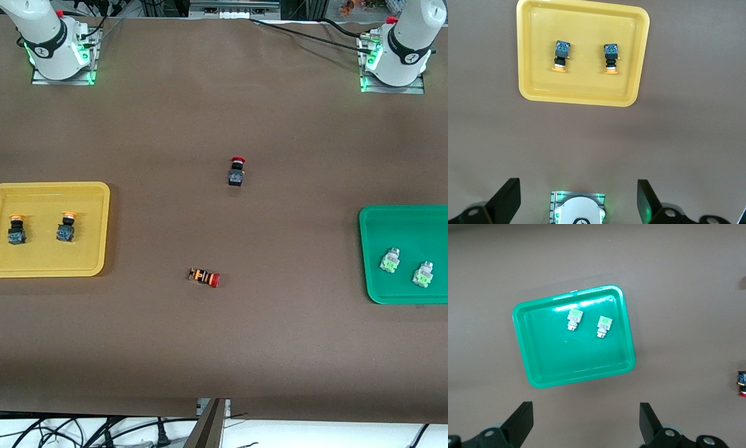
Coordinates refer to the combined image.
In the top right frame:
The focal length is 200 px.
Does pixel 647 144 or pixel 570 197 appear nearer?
pixel 647 144

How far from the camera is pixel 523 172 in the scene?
665 millimetres

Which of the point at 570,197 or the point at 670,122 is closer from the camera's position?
the point at 670,122

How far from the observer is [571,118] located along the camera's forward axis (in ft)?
2.007

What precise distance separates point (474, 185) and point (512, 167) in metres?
0.154

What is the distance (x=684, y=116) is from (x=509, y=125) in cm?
54.7

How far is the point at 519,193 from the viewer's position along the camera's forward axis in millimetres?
148

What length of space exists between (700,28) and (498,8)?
0.538 m

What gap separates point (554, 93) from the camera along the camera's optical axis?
1.891 feet

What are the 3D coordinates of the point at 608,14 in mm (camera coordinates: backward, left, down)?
(-520, -30, -254)

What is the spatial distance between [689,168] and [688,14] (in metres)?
0.500

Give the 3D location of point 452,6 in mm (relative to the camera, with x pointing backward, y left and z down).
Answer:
(-489, 361, -262)

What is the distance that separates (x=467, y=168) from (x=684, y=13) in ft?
2.648

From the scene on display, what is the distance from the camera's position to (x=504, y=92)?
0.570 m

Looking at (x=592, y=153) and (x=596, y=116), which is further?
(x=592, y=153)

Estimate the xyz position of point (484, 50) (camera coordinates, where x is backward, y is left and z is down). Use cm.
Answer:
(-52.8, 30.4, -16.6)

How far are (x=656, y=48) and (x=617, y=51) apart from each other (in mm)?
117

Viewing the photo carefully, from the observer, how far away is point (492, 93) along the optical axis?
22.38 inches

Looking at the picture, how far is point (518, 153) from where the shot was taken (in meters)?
0.639

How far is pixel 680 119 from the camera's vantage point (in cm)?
63.9

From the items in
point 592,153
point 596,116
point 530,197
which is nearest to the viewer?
point 596,116

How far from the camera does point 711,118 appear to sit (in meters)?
0.645

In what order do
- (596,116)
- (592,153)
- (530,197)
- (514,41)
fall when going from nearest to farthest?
(514,41), (596,116), (592,153), (530,197)
